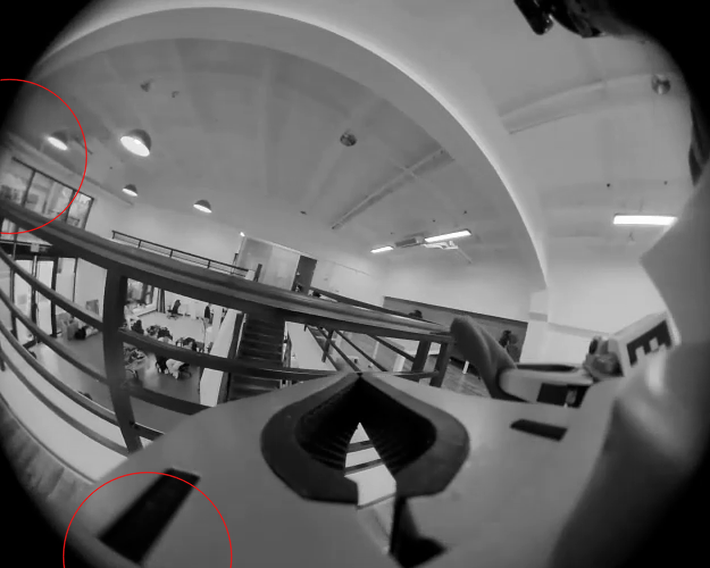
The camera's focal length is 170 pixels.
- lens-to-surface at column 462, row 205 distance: 3.07 m
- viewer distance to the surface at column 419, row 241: 4.25 m
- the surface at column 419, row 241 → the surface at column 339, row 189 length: 2.50 m
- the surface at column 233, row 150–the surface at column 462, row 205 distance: 5.41 m
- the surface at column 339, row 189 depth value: 4.15 m
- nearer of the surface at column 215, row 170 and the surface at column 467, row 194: the surface at column 467, row 194
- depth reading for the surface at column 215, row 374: 2.24 m
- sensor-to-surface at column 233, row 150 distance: 3.03 m
